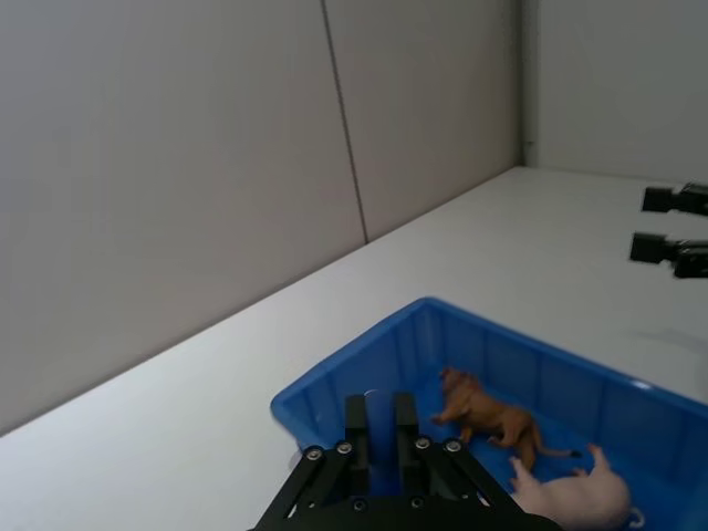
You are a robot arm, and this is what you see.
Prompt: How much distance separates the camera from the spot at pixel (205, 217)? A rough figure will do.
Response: 514 millimeters

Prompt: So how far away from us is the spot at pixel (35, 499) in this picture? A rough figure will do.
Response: 346 millimeters

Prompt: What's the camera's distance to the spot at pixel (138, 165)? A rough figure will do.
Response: 452 millimeters

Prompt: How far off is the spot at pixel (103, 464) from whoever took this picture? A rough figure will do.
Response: 369 millimeters

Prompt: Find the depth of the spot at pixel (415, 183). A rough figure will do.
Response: 735 millimeters

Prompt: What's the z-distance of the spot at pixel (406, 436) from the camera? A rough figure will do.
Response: 155 millimeters

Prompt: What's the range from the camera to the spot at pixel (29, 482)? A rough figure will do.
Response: 361 millimeters

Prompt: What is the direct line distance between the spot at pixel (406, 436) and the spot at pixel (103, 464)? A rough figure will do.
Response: 336 millimeters

